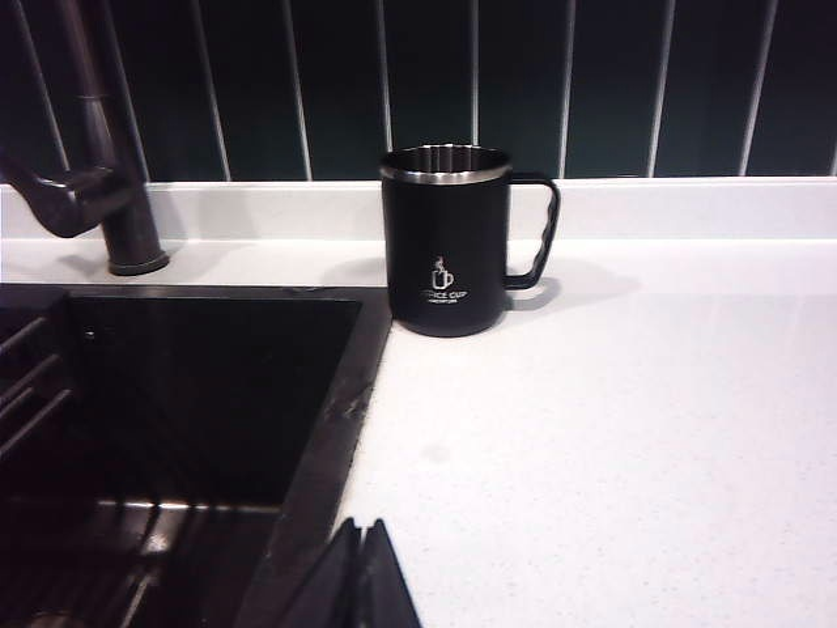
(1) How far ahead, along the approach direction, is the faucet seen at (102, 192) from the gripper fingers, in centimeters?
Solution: 37
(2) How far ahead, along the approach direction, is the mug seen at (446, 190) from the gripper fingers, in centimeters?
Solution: 28
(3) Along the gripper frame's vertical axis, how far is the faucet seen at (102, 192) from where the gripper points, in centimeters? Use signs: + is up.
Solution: -8
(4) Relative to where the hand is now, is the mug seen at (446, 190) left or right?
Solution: right
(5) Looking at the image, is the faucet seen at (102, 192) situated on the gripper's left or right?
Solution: left
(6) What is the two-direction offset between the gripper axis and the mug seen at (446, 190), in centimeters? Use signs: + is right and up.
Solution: 2, -4
